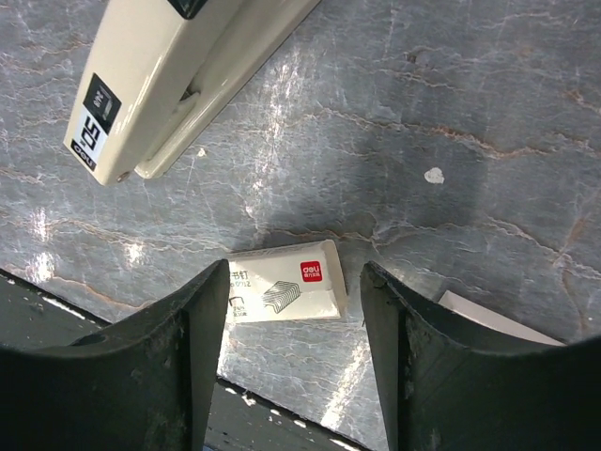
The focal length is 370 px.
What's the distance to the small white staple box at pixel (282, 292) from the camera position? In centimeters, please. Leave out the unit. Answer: 15.8
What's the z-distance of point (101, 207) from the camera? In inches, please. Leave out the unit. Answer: 7.5
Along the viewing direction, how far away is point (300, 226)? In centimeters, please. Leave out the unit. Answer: 16.3
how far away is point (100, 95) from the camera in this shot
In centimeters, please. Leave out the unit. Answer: 11.9
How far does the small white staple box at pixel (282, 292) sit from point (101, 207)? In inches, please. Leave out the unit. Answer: 4.3
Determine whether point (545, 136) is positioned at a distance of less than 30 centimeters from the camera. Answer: Yes.
